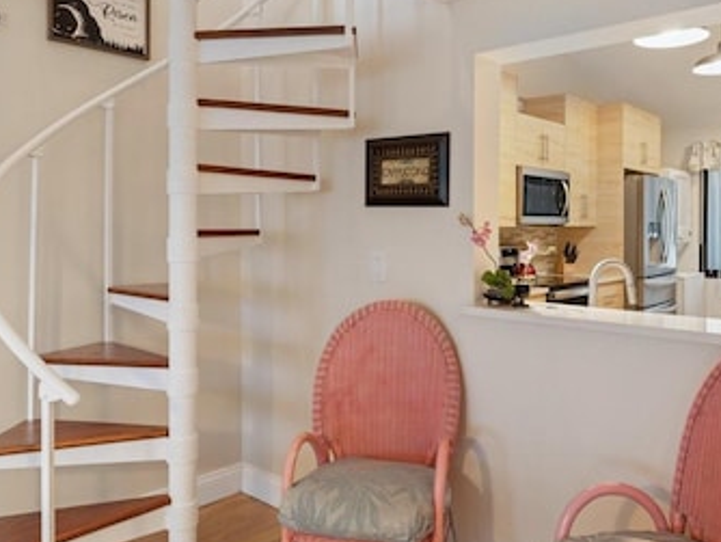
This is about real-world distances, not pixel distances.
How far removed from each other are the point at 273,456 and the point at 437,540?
1510 millimetres

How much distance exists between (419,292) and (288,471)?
843 millimetres

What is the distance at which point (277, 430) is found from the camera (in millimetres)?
3198

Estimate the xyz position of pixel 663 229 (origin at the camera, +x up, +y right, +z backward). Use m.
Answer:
(0.36, 2.64, -5.01)

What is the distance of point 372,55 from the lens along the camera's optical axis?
2.63 meters

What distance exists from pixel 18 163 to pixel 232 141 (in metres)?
1.03

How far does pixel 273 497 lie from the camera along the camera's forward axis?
3.21 m

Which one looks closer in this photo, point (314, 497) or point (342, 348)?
point (314, 497)

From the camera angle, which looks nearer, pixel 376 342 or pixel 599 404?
pixel 599 404

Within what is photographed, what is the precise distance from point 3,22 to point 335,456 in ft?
7.01

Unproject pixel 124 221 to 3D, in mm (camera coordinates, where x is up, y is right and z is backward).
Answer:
(237, -1053, -2907)

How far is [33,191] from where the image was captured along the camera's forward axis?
2.56 meters

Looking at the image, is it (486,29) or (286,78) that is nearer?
(486,29)

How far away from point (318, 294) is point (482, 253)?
894 mm

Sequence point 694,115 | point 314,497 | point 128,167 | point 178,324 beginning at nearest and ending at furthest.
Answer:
point 314,497
point 178,324
point 128,167
point 694,115

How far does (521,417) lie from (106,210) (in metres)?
1.93

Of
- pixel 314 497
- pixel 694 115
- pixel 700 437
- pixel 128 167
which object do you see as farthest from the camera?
pixel 694 115

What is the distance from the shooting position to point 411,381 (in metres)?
2.33

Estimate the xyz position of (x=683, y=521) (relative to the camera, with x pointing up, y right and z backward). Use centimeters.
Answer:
(-67, 87, -160)

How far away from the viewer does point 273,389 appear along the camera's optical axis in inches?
126

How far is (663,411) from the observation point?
71.5 inches

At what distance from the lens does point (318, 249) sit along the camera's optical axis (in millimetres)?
2915

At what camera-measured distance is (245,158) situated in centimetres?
323
